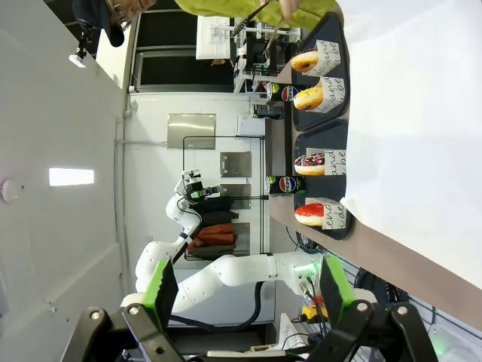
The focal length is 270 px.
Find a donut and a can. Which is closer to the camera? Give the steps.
Donut: pixel (310, 165), depth ≈ 56.5 cm
Can: pixel (297, 182), depth ≈ 73.9 cm
Compare the depths: 56.5 < 73.9
Closer to the camera: donut
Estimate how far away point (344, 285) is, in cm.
11.6
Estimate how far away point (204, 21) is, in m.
2.104
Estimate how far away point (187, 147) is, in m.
2.980
